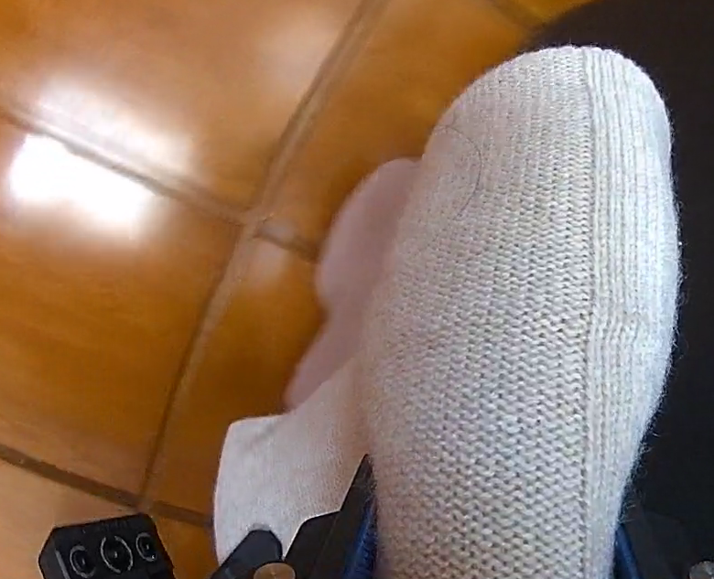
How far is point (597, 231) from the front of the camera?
0.358 feet

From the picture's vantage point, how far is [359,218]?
21.26 inches

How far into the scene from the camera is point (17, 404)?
58.0cm

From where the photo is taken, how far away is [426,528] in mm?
90

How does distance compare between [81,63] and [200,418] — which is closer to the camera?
[81,63]

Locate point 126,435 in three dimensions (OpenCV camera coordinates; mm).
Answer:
(-285, 168, 628)

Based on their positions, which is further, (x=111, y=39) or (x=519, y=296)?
(x=111, y=39)

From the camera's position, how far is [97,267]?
0.580 meters

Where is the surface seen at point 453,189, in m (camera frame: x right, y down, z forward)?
(0.023, -0.025, 0.135)

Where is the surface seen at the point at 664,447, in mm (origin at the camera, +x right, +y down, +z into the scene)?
(145, 76, 234)

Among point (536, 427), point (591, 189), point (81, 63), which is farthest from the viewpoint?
point (81, 63)

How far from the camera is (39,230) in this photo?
552mm

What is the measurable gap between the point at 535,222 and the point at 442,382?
0.040 m

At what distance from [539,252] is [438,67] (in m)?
0.582

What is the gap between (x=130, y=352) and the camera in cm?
60.9

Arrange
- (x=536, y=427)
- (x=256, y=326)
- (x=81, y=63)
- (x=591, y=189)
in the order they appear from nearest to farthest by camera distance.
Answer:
1. (x=536, y=427)
2. (x=591, y=189)
3. (x=81, y=63)
4. (x=256, y=326)

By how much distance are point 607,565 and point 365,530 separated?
1.66 inches

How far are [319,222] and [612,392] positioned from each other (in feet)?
1.832

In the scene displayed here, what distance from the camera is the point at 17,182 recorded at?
0.533m

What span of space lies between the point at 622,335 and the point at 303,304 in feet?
1.860

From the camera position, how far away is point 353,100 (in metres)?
0.614

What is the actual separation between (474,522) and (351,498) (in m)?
0.025

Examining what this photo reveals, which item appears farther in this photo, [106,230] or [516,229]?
[106,230]
